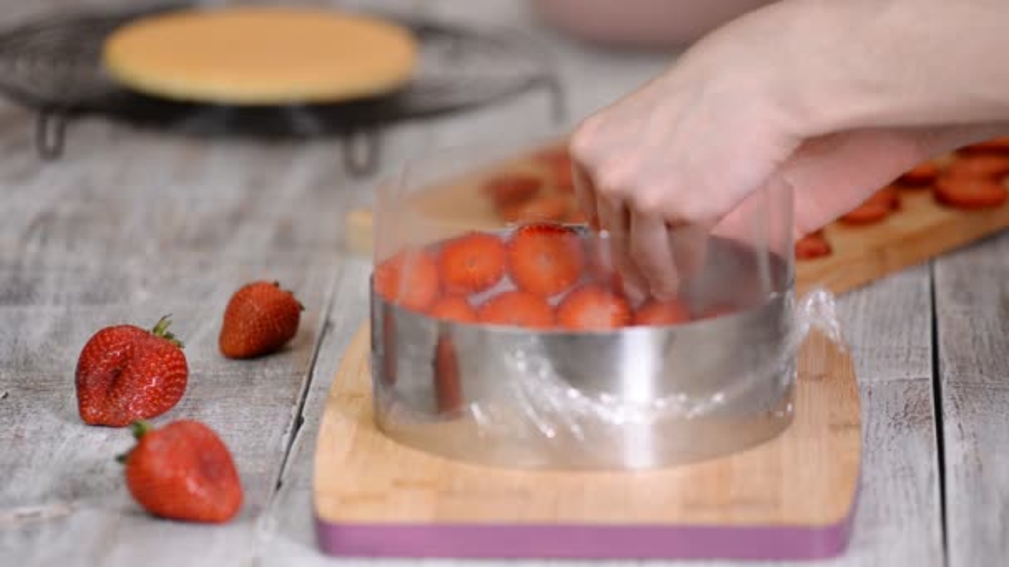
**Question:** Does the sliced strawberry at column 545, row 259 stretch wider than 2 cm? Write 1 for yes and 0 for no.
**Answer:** 1

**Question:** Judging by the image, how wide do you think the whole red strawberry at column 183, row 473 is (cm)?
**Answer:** about 3.7 cm

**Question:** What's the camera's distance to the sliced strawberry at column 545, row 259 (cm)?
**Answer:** about 96.1 cm

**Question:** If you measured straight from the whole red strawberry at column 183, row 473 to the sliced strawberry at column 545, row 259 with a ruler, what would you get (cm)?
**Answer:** about 16.9 cm

